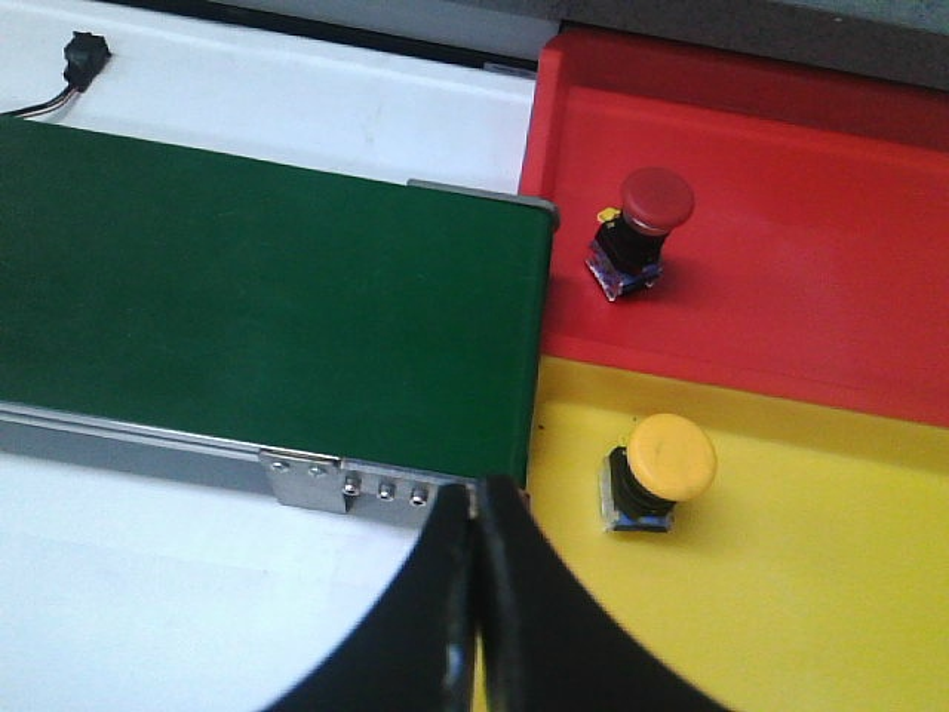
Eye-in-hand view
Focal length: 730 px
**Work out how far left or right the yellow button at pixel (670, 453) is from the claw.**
right 8.1 centimeters

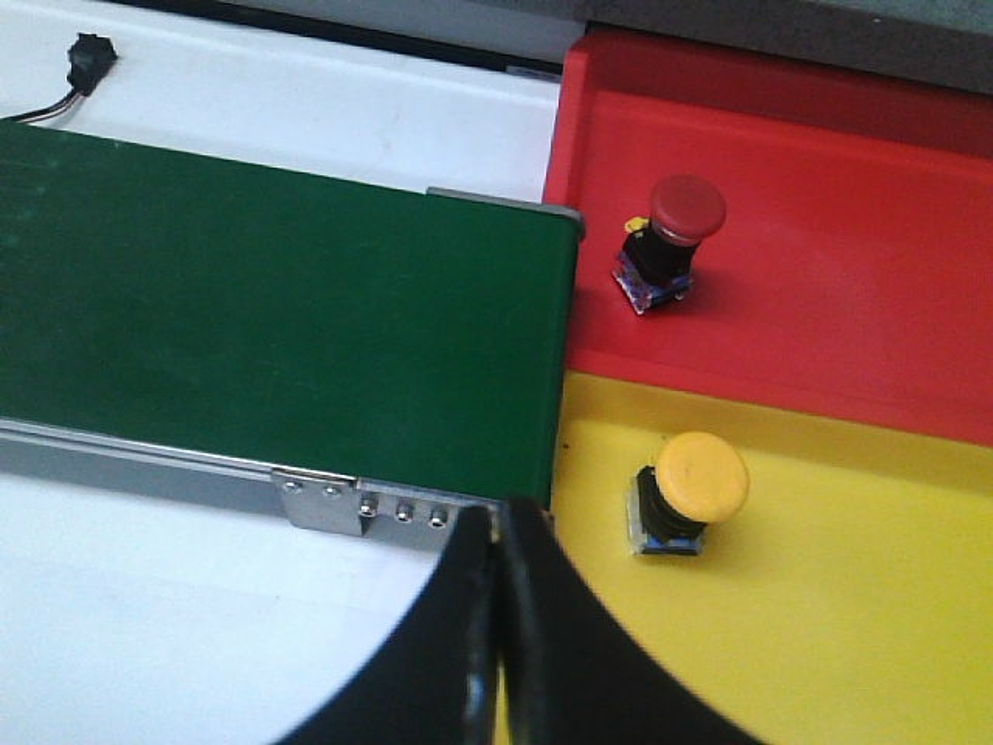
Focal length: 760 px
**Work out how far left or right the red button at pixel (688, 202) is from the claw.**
right 9.1 centimeters

